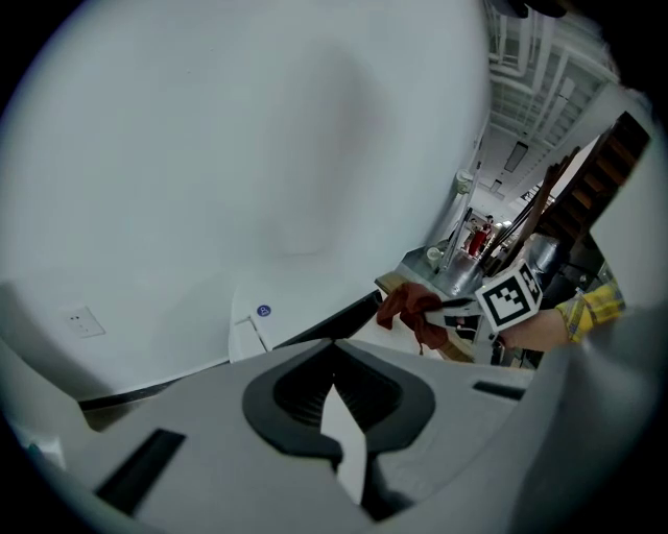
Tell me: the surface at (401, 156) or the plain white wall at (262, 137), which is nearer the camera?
the plain white wall at (262, 137)
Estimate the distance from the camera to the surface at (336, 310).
approx. 28.0 cm
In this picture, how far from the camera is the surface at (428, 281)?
approx. 119.8 cm
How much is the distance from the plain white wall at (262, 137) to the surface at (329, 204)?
approx. 23.0 cm
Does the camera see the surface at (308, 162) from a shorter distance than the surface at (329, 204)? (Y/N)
Y
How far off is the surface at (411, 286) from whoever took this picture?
approx. 29.2 cm
